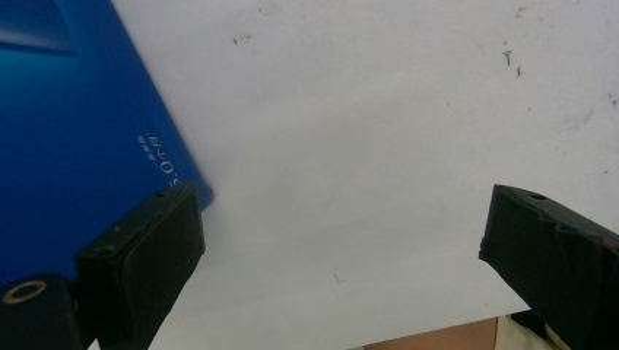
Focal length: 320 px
depth from camera for the box at pixel 75,146
[cm]
about 12.2 centimeters
How far into the scene is point 24,105, counting from the camera, in cm?
about 10.8 centimeters
Nearer to camera: point 421,123, or point 189,247?
point 189,247
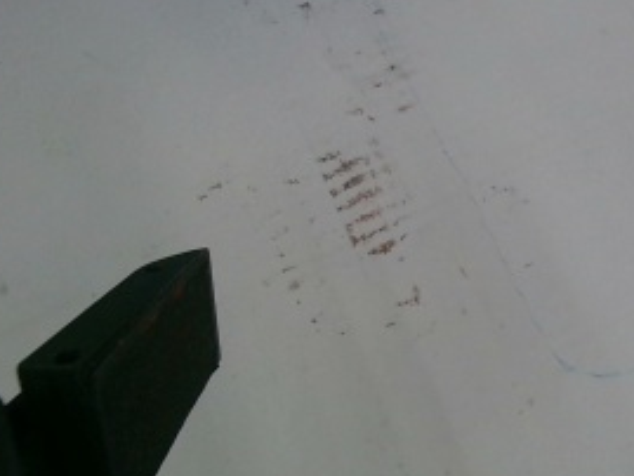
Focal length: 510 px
depth from camera for point 366,324
[cm]
about 28.1 centimeters
How far into the scene is point 97,161, counting from the camera, in cm?
about 32.5 centimeters
Nearer to camera: point 585,397, or the shared white sheet at pixel 243,111?
point 585,397
